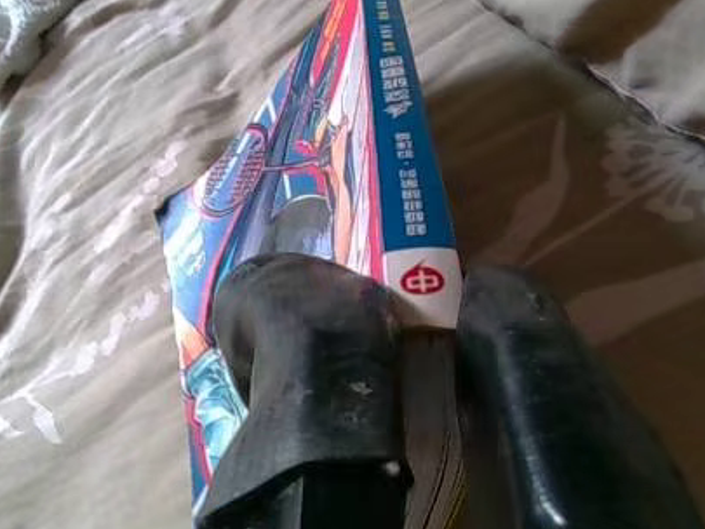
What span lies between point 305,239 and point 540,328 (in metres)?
0.13

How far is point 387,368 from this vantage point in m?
0.07

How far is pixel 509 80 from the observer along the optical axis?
0.25 metres

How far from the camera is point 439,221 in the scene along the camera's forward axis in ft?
0.39

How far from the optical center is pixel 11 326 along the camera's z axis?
1.095ft

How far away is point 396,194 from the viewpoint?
127 millimetres

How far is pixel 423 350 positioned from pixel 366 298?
23 millimetres

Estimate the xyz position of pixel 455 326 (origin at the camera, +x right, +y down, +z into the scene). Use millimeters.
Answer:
(14, 9, 96)

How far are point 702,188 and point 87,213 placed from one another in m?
0.28

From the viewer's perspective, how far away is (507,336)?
2.87 inches

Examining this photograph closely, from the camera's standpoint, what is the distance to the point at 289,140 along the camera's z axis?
0.25 meters

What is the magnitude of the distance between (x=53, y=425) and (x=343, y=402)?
257mm

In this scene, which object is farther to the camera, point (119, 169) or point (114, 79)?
point (114, 79)

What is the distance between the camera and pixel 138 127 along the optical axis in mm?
366

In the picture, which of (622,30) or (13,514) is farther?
(13,514)

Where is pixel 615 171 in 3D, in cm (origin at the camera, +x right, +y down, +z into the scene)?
(8.1, -2.9, 20.7)

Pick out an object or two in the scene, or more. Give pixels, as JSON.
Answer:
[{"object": "book", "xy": [361, 159]}]

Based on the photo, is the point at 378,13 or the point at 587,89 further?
the point at 587,89
